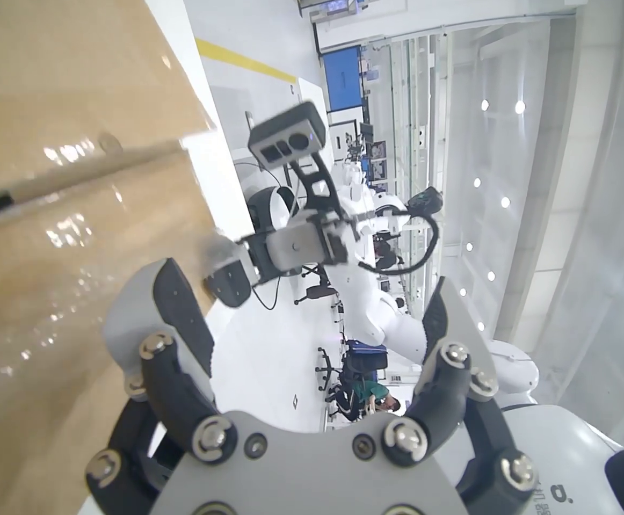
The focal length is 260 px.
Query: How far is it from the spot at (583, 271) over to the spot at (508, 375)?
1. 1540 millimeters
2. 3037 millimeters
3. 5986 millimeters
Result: 3
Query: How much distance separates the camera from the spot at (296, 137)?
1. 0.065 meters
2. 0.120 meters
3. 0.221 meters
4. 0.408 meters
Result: 3
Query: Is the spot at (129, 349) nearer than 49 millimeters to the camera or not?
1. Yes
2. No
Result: 2
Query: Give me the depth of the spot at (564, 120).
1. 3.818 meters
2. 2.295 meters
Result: 1
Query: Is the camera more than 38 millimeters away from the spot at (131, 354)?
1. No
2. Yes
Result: 2
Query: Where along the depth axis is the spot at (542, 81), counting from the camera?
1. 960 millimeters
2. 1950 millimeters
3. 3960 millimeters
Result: 3
